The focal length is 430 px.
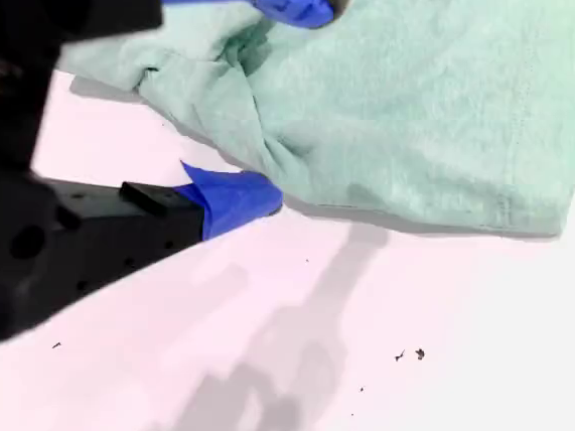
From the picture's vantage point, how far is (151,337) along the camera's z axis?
0.20 meters

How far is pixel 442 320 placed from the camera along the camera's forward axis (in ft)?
0.48

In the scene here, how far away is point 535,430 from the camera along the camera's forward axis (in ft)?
0.41

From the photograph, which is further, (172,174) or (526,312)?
(172,174)

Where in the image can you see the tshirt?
(424,107)

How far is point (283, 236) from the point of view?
188mm

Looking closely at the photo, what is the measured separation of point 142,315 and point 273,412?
7.6 centimetres

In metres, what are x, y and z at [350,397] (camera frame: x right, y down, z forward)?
(0.022, 0.069, 0.152)

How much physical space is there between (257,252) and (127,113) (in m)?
0.13

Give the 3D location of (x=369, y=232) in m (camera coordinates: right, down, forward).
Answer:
(0.033, 0.007, 0.172)

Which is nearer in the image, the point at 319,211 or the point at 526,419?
the point at 526,419

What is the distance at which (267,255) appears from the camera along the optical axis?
18.8cm

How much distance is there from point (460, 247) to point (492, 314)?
0.088ft

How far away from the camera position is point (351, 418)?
15.0 cm

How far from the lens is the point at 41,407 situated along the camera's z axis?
209mm

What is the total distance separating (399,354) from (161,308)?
106 millimetres

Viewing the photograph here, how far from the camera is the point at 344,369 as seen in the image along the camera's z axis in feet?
0.51

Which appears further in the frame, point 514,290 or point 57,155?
point 57,155
